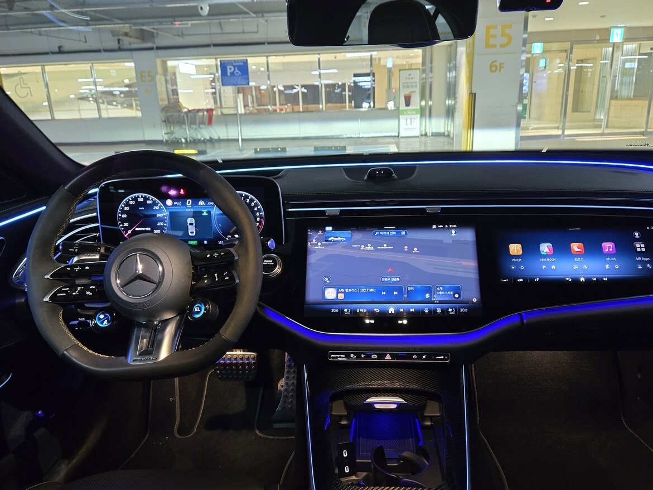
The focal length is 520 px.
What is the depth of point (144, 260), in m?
0.765
